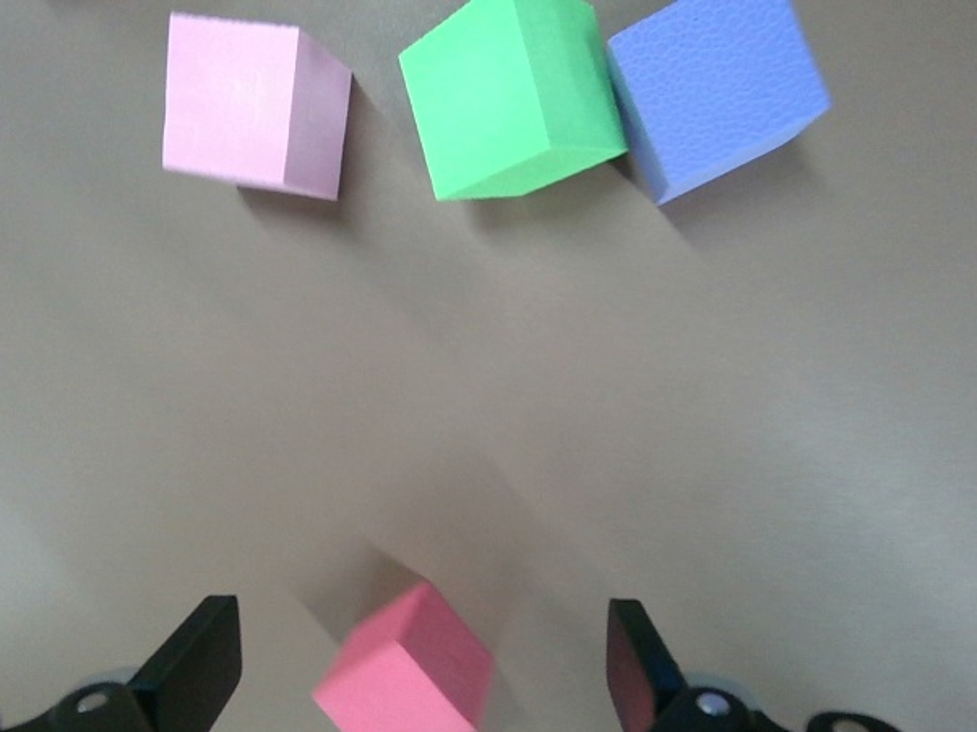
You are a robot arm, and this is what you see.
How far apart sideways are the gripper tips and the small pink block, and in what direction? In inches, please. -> 0.7 in to the left
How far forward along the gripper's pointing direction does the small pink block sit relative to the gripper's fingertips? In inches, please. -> 5.1 in
